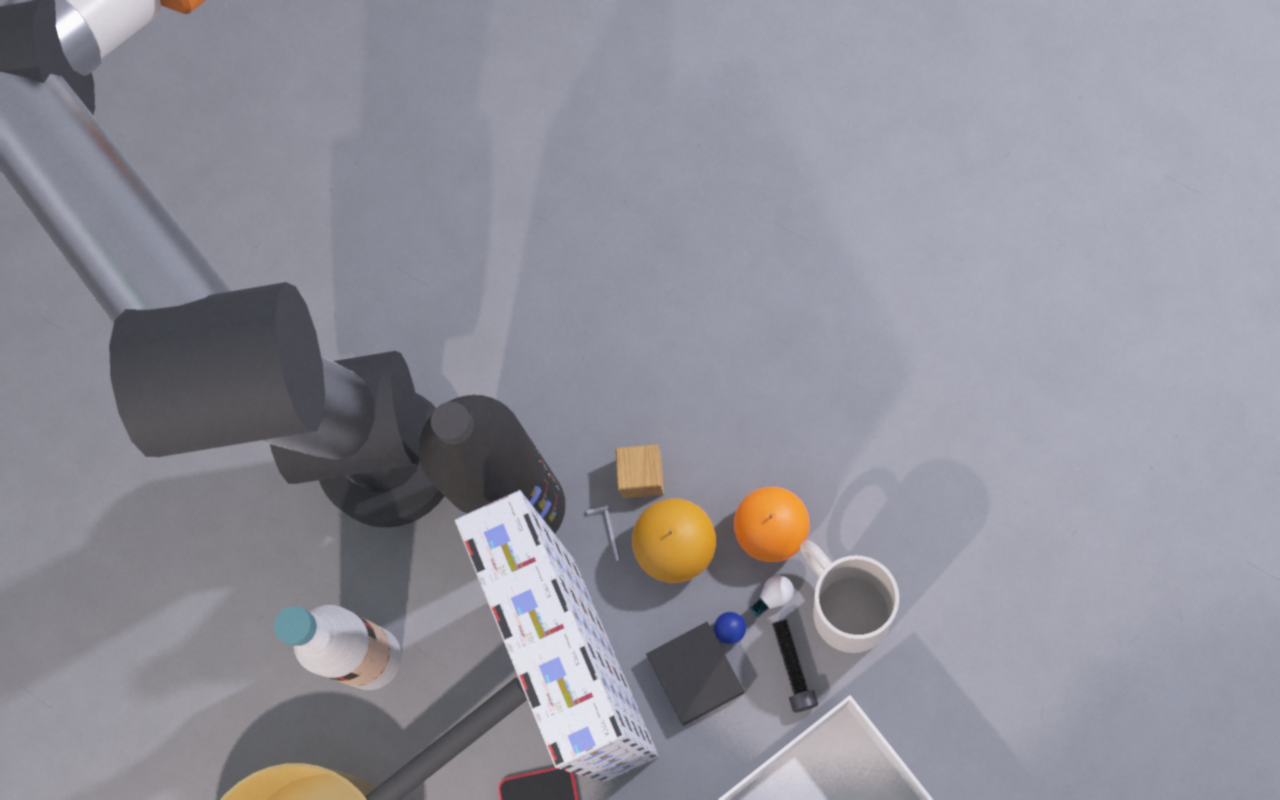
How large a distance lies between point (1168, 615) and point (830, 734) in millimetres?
326

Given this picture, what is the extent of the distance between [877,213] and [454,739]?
65.8 cm

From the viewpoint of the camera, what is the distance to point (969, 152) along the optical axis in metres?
1.491

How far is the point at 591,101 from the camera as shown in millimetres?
1549

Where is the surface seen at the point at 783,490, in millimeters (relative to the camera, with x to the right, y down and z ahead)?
(132, 83, 1362)

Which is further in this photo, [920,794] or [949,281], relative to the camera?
[949,281]

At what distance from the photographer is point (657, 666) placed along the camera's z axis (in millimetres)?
1354

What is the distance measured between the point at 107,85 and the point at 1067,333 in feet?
3.440

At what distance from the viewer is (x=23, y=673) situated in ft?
4.706

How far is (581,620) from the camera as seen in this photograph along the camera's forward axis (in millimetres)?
1158

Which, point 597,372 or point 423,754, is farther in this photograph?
point 597,372

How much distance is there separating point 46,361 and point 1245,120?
48.82 inches

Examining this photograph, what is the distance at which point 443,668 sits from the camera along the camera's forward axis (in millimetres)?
1395

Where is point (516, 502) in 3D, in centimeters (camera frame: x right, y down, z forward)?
(-9.4, 7.8, 112.5)

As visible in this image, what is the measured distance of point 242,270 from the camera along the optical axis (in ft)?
5.031

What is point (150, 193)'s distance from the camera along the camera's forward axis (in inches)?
41.67
